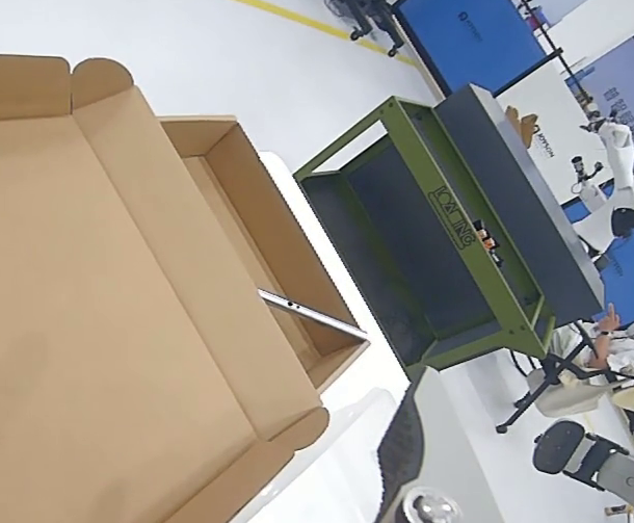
From the viewpoint of this photo, the point at (x=242, y=104) is 2.72 metres away.
Looking through the camera, the point at (x=346, y=475) is about 0.59 metres away.
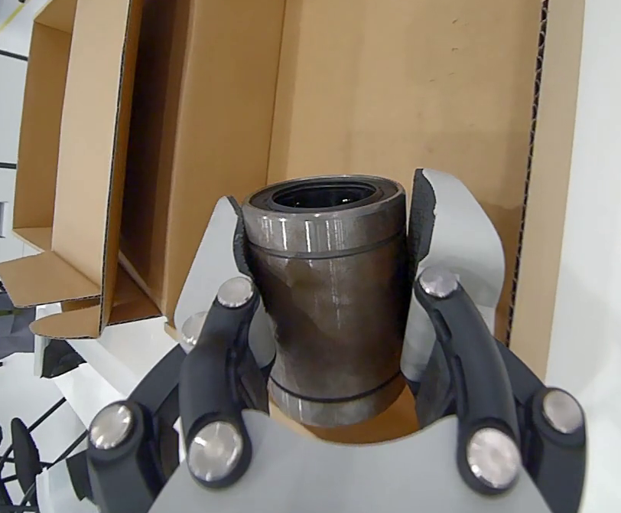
From the viewpoint of this photo, the dark steel sleeve seen at (x=326, y=304) is 0.10 metres away.
Looking through the camera, the point at (x=66, y=119) is about 0.38 metres away.
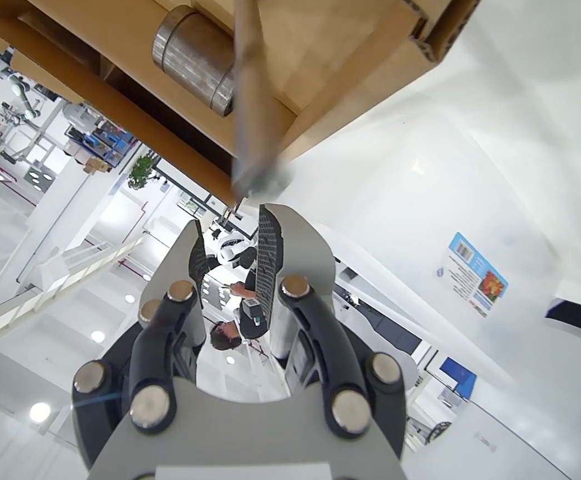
From the viewpoint of this photo, the steel cylinder seen at (x=193, y=54) is 0.17 metres away.
Looking through the camera, the point at (x=107, y=111) is about 0.21 metres away.
